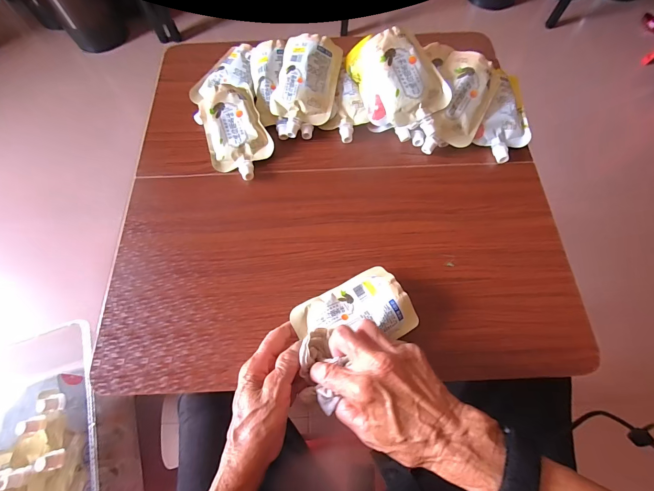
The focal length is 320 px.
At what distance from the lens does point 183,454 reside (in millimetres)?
366

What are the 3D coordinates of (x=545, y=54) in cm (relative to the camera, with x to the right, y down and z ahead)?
(111.1, -97.2, 160.6)

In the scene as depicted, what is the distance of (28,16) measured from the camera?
152.5 centimetres

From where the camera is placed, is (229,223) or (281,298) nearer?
(281,298)

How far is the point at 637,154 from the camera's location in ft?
4.993

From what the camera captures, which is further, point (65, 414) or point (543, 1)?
point (543, 1)

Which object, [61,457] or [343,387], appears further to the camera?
[61,457]

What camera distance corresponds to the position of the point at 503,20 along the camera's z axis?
1589 millimetres

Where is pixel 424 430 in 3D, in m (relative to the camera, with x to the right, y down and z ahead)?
(0.074, 0.140, 0.238)

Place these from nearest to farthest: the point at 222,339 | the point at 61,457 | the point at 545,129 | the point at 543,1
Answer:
the point at 222,339 < the point at 61,457 < the point at 543,1 < the point at 545,129

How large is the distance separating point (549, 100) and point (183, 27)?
73.84 inches

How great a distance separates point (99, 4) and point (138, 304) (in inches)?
63.95

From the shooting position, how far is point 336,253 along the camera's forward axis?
40.2 cm

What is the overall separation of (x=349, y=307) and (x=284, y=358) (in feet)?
0.293

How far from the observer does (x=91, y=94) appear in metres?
1.590

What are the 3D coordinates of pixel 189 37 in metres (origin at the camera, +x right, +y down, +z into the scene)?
(-0.630, -0.955, 1.446)

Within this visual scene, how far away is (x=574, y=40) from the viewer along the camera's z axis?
4.996 feet

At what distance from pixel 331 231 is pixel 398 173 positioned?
0.435 ft

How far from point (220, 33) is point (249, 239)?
1621mm

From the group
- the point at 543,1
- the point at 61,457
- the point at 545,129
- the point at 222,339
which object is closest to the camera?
the point at 222,339

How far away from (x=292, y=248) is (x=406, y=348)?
19.5 centimetres

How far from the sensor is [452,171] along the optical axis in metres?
0.457

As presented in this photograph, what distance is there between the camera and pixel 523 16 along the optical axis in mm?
1559
